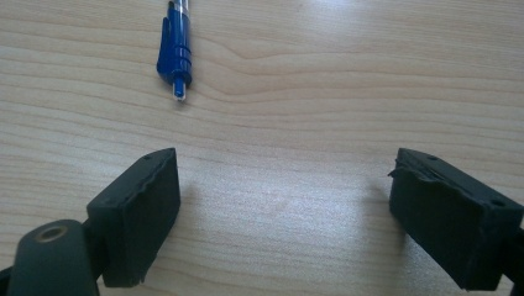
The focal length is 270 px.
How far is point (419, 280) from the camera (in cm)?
9.3
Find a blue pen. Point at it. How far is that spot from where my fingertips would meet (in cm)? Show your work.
Where the fingertips would meet: at (282, 163), depth ≈ 11.2 cm
Blue pen: at (176, 49), depth ≈ 12.9 cm
Ahead = object depth - fingertip depth = 12.9 - 11.2 = 1.7 cm
Right of the fingertips ≈ -5.0 cm
Down from the fingertips ≈ -5.4 cm
Distance = √(ahead² + right² + down²) = √(1.7² + (-5.0)² + (-5.4)²) = 7.6 cm
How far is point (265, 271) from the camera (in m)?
0.09
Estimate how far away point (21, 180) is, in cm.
10.9
